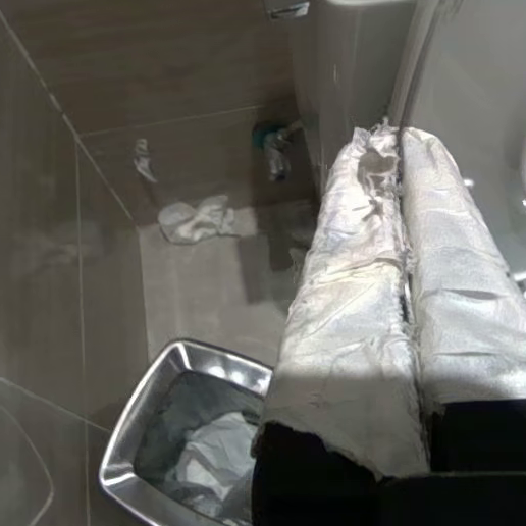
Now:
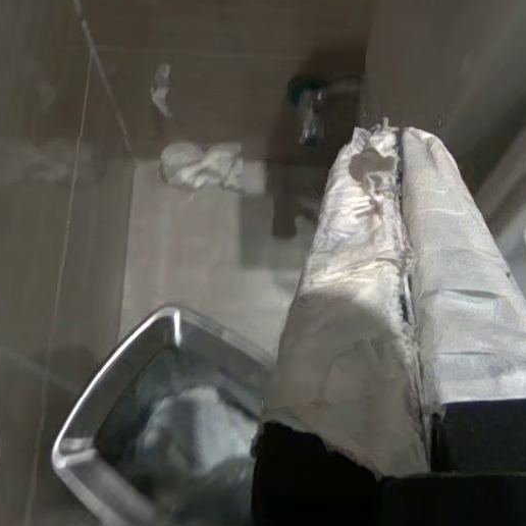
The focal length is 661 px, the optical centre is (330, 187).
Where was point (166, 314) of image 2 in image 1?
[175, 346]
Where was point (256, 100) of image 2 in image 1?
[229, 152]
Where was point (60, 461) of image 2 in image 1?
[107, 483]
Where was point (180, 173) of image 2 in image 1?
[179, 231]
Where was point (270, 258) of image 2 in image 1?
[272, 291]
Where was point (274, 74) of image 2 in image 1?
[239, 126]
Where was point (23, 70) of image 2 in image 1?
[17, 166]
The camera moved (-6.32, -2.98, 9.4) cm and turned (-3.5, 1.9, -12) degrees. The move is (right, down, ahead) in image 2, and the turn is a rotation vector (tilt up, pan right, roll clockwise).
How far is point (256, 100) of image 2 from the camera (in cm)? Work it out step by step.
Match in image 1: (229, 152)
Lens distortion: small
Without the rotation = (229, 152) rotated by (3.5, -1.9, 12) degrees = (220, 88)
Parallax in x = 220 − 256 = -36 px
Pixels from centre = 220 − 330 = -110 px
Depth = (focal length × move right − pixels from centre × move ahead) ÷ parallax = (661 × (-6.32) − (-110) × 9.4) ÷ (-36) = (-4177.52 − (-1034)) ÷ (-36) = -3143.52 ÷ (-36) = 87.3 cm
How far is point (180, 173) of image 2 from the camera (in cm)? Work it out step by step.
Match in image 1: (179, 231)
Lens distortion: small
Without the rotation = (179, 231) rotated by (3.5, -1.9, 12) degrees = (154, 156)
Parallax in x = 154 − 180 = -26 px
Pixels from centre = 154 − 330 = -176 px
Depth = (focal length × move right − pixels from centre × move ahead) ÷ parallax = (661 × (-6.32) − (-176) × 9.4) ÷ (-26) = (-4177.52 − (-1654.4)) ÷ (-26) = -2523.12 ÷ (-26) = 97.0 cm
